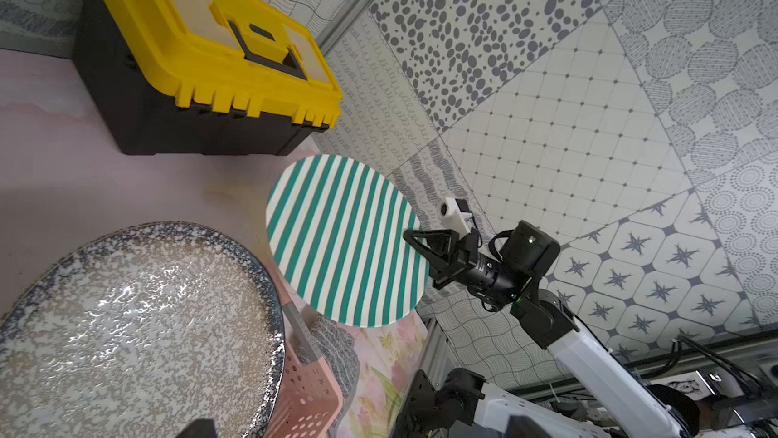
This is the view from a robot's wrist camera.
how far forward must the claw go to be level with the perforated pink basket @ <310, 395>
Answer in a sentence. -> Depth-wise, along the approach, the perforated pink basket @ <310, 395> lies in front of the fingers by 230 millimeters.
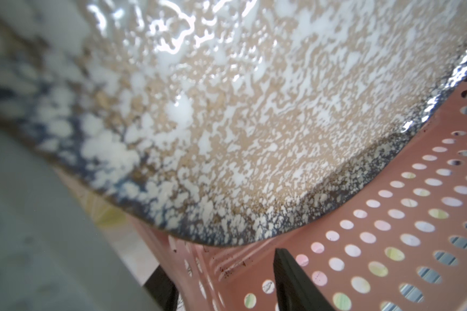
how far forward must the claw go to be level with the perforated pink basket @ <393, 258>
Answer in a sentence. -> Depth-wise, along the approach, the perforated pink basket @ <393, 258> lies in front of the fingers by 12 millimeters.
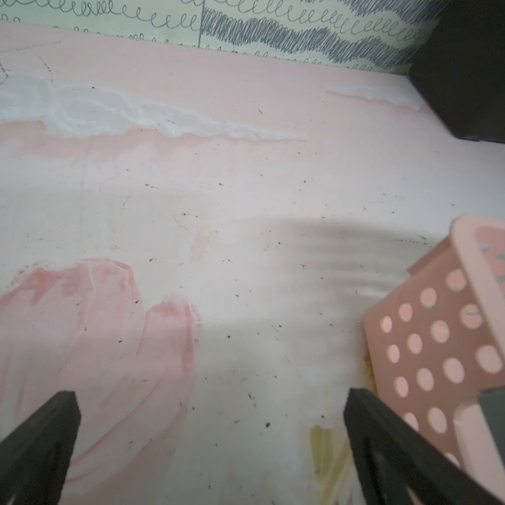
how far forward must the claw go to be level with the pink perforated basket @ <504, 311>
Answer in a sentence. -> Depth-wise, along the approach, the pink perforated basket @ <504, 311> lies in front of the fingers by 9 millimeters.
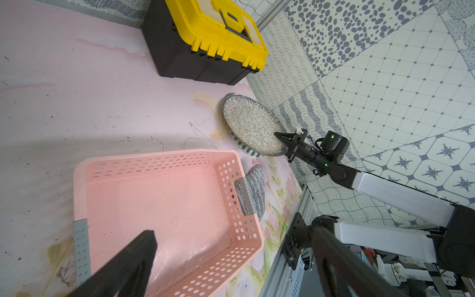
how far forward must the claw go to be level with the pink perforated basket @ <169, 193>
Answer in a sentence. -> Depth-wise, along the approach, the pink perforated basket @ <169, 193> lies in front of the fingers by 193 millimeters.
